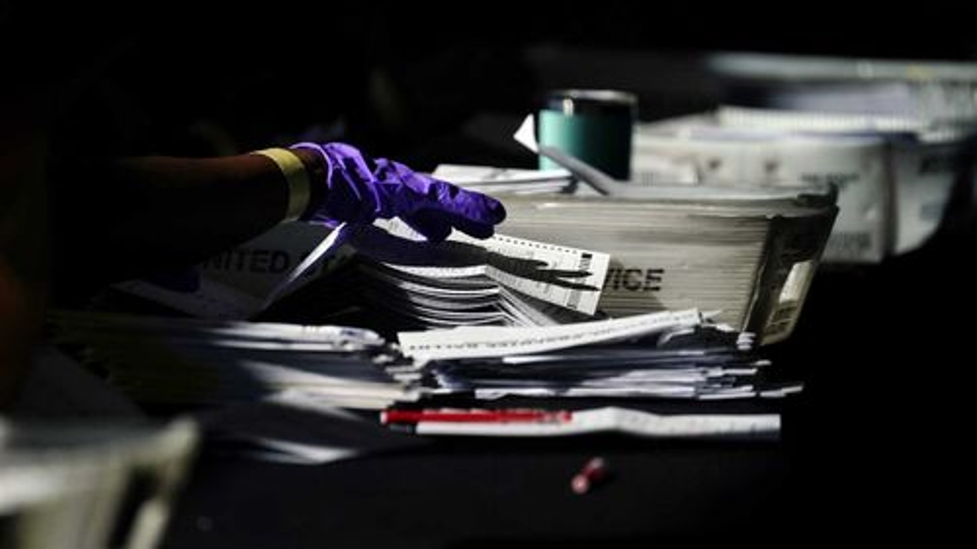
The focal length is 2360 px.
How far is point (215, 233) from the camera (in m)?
1.679
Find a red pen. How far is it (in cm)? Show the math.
Pixel: (473, 417)
Endpoints: (380, 417), (571, 415)
Apparent size = √((571 - 380)² + (417 - 415)²) = 191 px
Physical size ≈ 12.8 cm
Depth = focal length · physical size / apparent size = 2360 · 12.8 / 191 = 158.2 cm
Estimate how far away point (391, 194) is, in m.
1.827
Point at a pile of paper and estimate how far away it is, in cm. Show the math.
Pixel: (594, 358)
Endpoints: (403, 350), (794, 389)
Apparent size = √((794 - 403)² + (389 - 350)²) = 393 px
Physical size ≈ 27.7 cm
Depth = focal length · physical size / apparent size = 2360 · 27.7 / 393 = 166.3 cm
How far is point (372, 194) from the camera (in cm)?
180.9
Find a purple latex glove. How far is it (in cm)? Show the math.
Pixel: (397, 196)
Endpoints: (294, 147), (499, 221)
Apparent size = √((499 - 294)² + (221 - 147)²) = 218 px
Physical size ≈ 16.9 cm
Depth = focal length · physical size / apparent size = 2360 · 16.9 / 218 = 183.0 cm
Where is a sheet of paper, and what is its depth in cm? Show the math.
Pixel: (616, 422)
Endpoints: (417, 426), (776, 422)
Apparent size = √((776 - 417)² + (426 - 422)²) = 359 px
Physical size ≈ 24.1 cm
Depth = focal length · physical size / apparent size = 2360 · 24.1 / 359 = 158.4 cm
